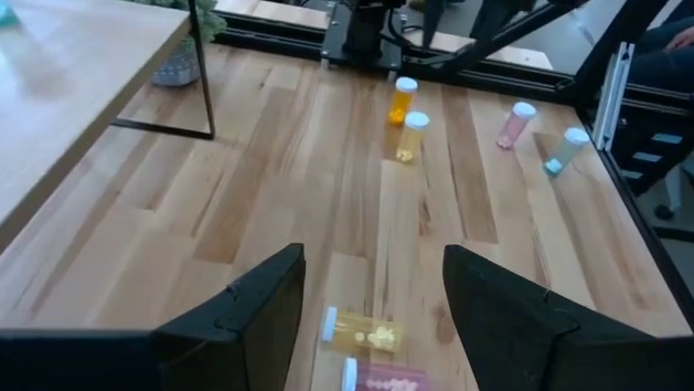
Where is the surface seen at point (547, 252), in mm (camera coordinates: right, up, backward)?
(219, -62, -385)

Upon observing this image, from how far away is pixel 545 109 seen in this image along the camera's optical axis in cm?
57.4

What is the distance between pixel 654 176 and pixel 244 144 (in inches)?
28.89

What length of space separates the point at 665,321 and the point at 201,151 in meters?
0.52

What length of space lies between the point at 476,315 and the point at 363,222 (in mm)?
294

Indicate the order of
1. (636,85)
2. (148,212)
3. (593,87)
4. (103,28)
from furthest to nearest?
(636,85)
(593,87)
(148,212)
(103,28)

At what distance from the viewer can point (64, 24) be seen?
0.28 m

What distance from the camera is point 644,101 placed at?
1.958 ft

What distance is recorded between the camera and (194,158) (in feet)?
1.34

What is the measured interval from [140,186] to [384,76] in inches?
15.11

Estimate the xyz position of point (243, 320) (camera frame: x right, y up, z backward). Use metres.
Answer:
(-0.018, -0.021, -0.061)

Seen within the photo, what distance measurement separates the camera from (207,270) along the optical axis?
1.055 feet

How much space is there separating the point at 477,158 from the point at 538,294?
0.43 metres

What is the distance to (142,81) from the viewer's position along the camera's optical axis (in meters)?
0.26

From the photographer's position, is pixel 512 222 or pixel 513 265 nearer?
pixel 513 265

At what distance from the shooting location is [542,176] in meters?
0.47

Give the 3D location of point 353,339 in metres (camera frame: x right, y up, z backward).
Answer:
(0.006, -0.121, -0.298)

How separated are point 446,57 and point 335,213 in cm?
34.3

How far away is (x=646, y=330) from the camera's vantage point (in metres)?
0.34

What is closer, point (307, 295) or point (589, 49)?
point (307, 295)

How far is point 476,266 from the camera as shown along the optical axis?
88 millimetres

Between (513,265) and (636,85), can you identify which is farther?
(636,85)

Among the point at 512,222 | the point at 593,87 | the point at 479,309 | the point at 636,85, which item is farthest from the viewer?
the point at 636,85
